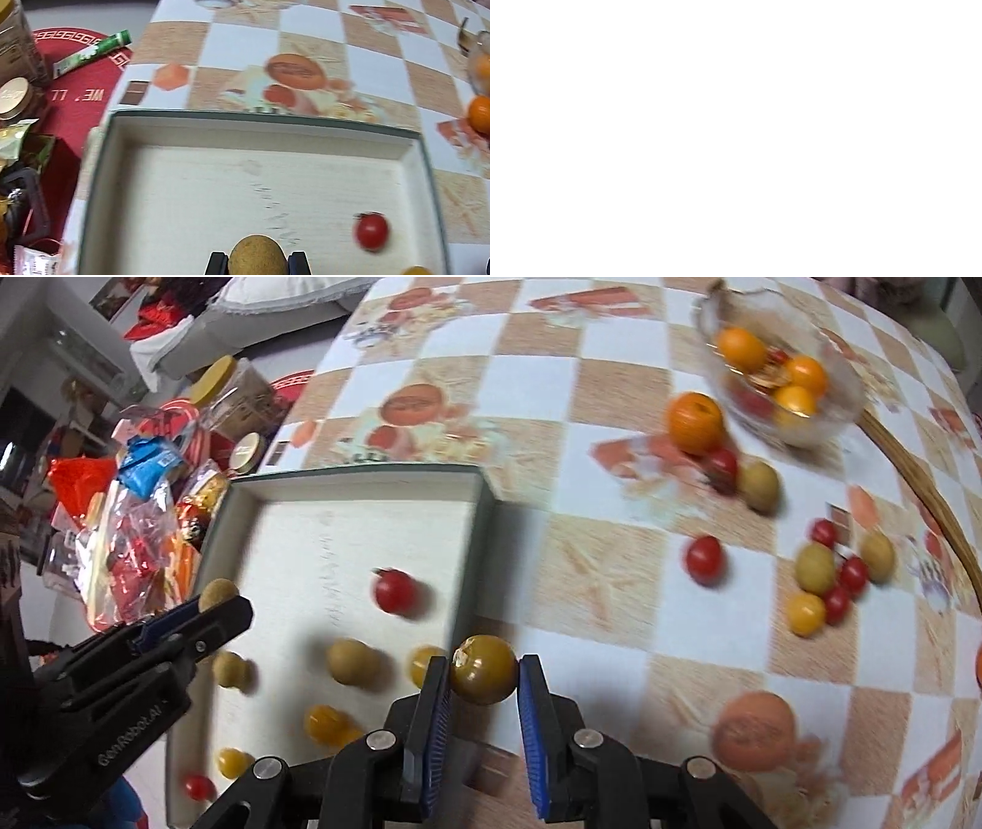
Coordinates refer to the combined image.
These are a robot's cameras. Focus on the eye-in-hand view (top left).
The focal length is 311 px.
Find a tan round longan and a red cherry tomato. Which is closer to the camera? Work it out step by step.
Tan round longan: pixel (257, 274), depth ≈ 10.5 cm
Red cherry tomato: pixel (372, 232), depth ≈ 17.5 cm
Compare the depths: 10.5 < 17.5
Answer: tan round longan
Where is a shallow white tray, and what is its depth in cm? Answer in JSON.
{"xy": [256, 120], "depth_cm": 18.8}
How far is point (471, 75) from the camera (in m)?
0.274
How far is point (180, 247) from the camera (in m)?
0.176
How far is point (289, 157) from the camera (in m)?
0.211
